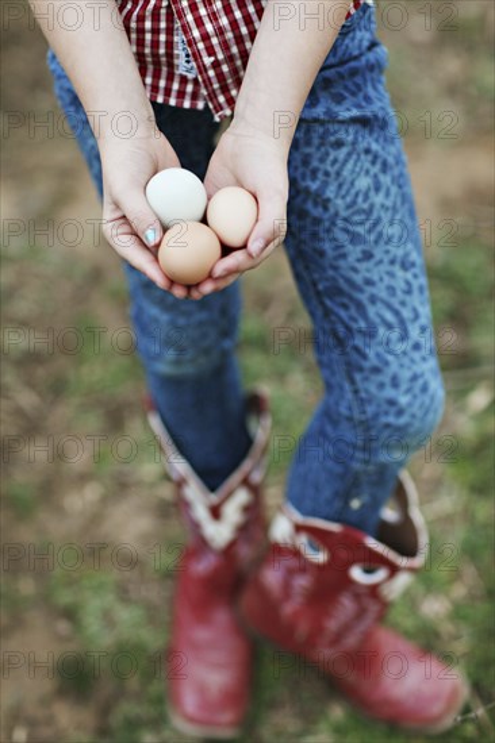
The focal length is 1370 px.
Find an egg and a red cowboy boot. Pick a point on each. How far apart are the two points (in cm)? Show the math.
Egg: at (188, 251), depth: about 110.8 cm
Red cowboy boot: at (348, 611), depth: about 136.7 cm
Gap in the image plane: about 36.8 cm
Depth gap = 136.7 - 110.8 = 25.9 cm
Distance = sqrt(gap in the image plane^2 + depth gap^2) = sqrt(36.8^2 + 25.9^2) = 45.0 cm
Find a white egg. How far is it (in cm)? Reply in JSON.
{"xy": [176, 196], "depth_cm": 112.0}
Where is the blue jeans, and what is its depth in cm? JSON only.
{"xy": [333, 289], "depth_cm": 116.1}
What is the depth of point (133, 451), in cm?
174.8
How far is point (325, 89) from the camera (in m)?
1.123
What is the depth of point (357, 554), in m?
1.280
